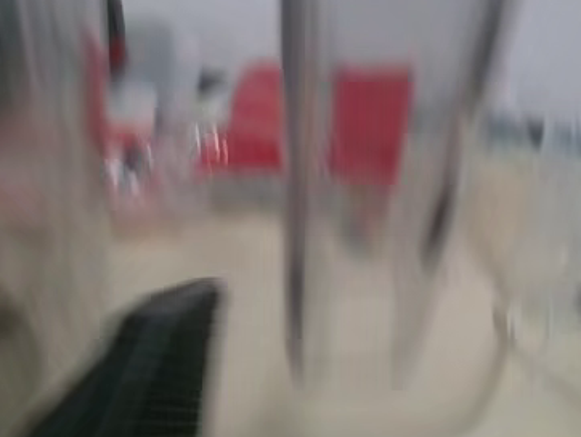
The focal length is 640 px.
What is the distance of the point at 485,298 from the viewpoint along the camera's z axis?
355 millimetres

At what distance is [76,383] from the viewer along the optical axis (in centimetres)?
6.8

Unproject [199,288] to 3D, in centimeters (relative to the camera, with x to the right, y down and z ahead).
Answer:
(-1.3, 1.0, 9.2)

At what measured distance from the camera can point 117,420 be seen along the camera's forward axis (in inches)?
2.39

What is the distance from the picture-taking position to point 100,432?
0.059 metres

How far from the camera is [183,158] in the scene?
397mm

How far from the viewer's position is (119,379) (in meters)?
0.066

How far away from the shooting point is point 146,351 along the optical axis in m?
0.069

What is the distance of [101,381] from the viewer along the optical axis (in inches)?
2.61

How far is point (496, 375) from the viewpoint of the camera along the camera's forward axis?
12.07 inches
